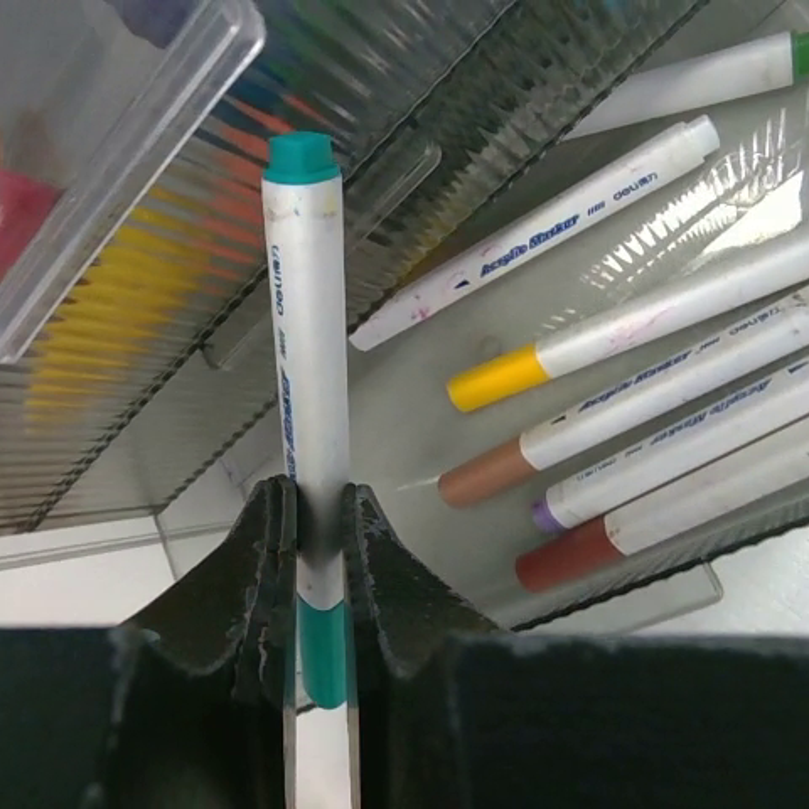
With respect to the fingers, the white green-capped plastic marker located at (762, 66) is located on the right.
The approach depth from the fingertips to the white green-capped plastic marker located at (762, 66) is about 4.1 inches.
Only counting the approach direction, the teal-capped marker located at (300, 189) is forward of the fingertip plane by 0.4 inches.
